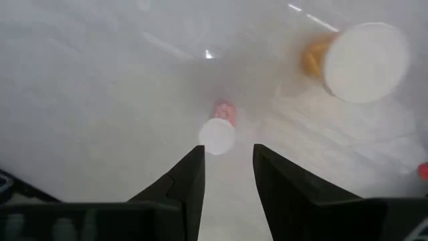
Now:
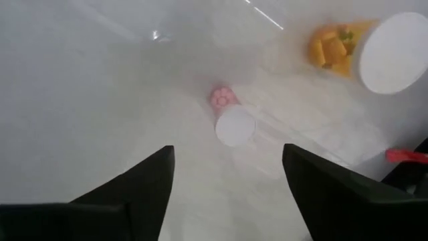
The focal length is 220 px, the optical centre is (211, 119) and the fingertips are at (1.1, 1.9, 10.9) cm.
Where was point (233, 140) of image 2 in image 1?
[215, 148]
